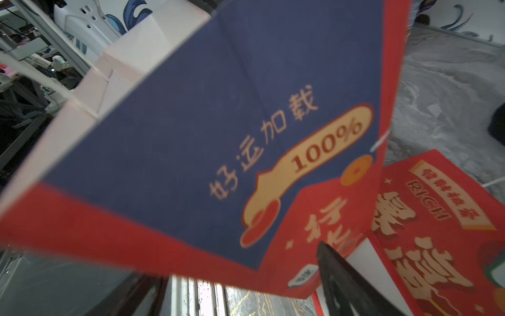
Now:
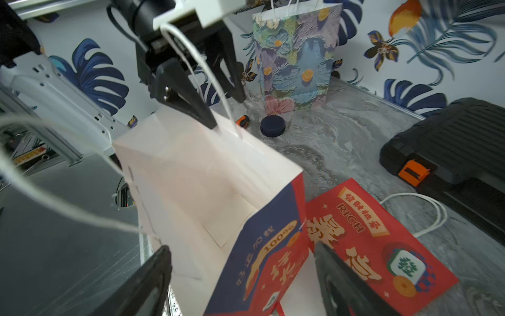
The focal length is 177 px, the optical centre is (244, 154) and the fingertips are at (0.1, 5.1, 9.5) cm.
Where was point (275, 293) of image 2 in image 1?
[311, 266]
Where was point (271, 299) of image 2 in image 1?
[303, 273]
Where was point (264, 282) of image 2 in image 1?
[291, 237]
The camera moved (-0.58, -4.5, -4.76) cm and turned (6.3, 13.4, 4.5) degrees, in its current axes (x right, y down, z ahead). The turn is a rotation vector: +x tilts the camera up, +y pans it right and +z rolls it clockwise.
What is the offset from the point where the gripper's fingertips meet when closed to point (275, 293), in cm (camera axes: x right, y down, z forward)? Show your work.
Same point in image 1: (311, 266)
Lens distortion: small, but non-square pixels can throw off triangulation
Depth ≈ 24.3 cm
Right of the camera ≈ 4.3 cm
Down from the camera ≈ 17.8 cm
From the fingertips = (right, down, depth) - fingertips = (4.3, 17.8, 24.3) - (0.1, 5.1, 9.5) = (4.2, 12.7, 14.8) cm
Is that point where the fingertips would close? no
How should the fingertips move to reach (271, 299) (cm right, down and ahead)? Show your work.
Same point in image 1: (303, 273)
Lens distortion: small
Corrected for the turn = (303, 273) rotated by (-6.3, -13.4, -4.5) degrees = (272, 292)
Parallax in y = 292 - 299 = -7 px, too small to triangulate
Depth ≈ 23.8 cm
Right of the camera ≈ 3.6 cm
Down from the camera ≈ 18.2 cm
From the fingertips = (right, down, depth) - fingertips = (3.6, 18.2, 23.8) - (0.1, 5.1, 9.5) = (3.5, 13.1, 14.3) cm
Is that point where the fingertips would close? no
